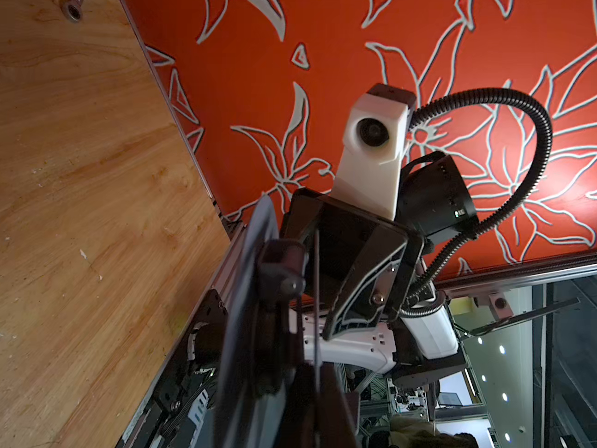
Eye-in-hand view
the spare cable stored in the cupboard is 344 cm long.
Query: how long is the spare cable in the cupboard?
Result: 344 cm
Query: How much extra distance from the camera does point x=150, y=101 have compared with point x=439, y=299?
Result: Approximately 0.144 metres.
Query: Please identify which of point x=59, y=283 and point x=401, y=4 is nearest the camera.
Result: Point x=59, y=283.
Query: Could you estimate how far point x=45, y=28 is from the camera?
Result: Approximately 0.377 metres.
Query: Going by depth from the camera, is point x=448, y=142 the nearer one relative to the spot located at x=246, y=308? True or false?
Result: False.
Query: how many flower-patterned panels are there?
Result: there's one flower-patterned panel.
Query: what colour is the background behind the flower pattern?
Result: orange-red
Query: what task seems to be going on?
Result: no clear task is visible, just robot equipment beside a bare wooden surface.
